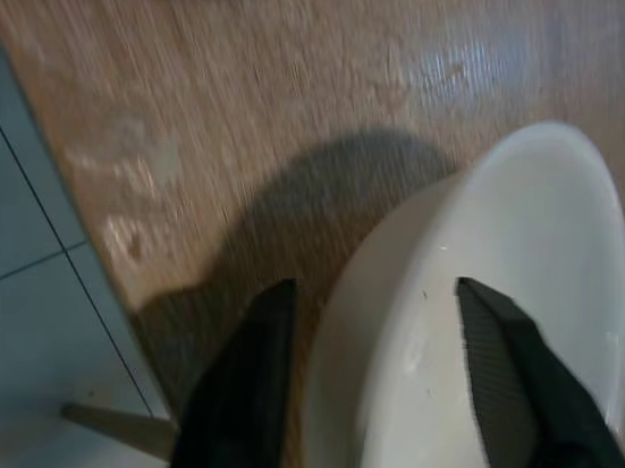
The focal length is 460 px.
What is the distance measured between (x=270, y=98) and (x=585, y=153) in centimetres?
9.5

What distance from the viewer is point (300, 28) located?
123 mm

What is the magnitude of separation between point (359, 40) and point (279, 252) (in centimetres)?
6.7

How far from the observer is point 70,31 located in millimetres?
91

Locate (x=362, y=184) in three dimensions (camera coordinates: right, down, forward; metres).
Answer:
(0.015, -0.015, 0.140)

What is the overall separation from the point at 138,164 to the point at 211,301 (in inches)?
1.40

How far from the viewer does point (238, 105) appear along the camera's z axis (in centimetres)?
11.4

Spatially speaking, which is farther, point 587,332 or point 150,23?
point 587,332

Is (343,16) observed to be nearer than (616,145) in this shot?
Yes

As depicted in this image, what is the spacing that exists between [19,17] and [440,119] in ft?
0.410

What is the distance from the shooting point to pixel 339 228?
0.444 feet

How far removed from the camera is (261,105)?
117 millimetres

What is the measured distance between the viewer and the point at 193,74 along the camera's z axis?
106 mm

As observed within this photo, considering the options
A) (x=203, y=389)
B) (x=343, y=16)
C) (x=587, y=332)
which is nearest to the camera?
(x=203, y=389)

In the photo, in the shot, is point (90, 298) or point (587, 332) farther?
point (90, 298)

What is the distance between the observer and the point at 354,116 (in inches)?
5.39

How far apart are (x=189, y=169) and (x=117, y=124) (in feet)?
0.058

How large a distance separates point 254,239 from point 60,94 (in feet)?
0.170

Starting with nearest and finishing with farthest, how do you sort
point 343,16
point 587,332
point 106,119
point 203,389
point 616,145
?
point 203,389 → point 106,119 → point 343,16 → point 587,332 → point 616,145

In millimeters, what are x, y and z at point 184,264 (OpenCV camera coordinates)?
(-29, 7, 107)

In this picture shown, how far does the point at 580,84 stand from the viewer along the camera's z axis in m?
0.225

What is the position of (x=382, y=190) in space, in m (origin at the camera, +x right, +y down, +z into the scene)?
(0.022, -0.013, 0.146)

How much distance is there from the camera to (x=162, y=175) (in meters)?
0.103
